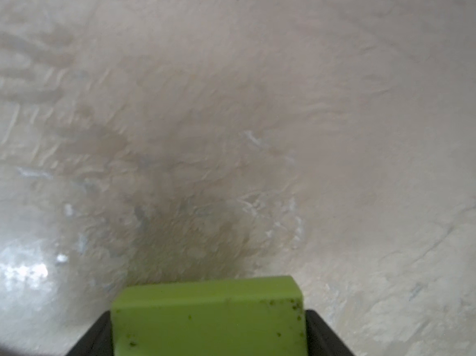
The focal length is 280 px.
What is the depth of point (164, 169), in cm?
9.5
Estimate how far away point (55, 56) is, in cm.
7.8
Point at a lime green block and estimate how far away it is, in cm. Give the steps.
Location: (204, 338)
Opposite edges: (114, 345), (305, 333)
Size in the image = sqrt((305 - 114)^2 + (345 - 333)^2) = 191 px
Actual size ≈ 5.7 cm
Depth = focal length * actual size / size in the image = 280 * 5.7 / 191 = 8.4 cm
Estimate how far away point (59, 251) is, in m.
0.092
